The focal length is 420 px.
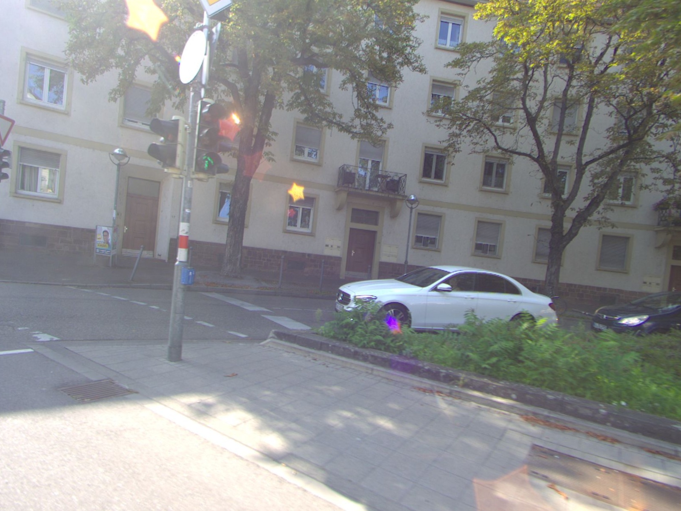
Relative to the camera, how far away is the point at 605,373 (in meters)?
4.63

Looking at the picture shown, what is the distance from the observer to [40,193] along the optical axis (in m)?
14.4

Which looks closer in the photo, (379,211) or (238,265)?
(238,265)

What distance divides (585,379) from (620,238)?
19.2 meters

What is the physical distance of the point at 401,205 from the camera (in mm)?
19421

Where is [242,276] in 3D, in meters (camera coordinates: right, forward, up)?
(-3.54, 15.01, -0.72)

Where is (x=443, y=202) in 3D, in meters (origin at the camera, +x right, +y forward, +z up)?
(4.87, 20.26, 2.42)

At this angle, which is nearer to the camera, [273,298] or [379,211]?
[273,298]

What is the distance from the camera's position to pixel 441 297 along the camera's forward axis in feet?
27.4

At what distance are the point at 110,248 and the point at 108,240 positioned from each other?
0.25 meters

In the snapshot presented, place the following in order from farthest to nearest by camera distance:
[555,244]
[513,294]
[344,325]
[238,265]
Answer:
[555,244] → [238,265] → [513,294] → [344,325]

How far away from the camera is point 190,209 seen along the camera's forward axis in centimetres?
1682

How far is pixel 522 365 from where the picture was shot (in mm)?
5451

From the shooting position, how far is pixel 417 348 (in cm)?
555

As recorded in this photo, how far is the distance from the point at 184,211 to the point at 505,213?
48.4 feet

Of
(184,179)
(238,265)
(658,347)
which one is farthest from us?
(238,265)

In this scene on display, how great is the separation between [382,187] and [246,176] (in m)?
7.58

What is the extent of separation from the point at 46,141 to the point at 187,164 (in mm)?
12748

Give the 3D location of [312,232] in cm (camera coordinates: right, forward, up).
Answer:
(-130, 1892, 100)

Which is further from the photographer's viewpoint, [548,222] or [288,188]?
[548,222]

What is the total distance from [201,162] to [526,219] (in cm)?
1908

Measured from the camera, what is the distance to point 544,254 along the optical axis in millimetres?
20795

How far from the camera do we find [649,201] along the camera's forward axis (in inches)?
799
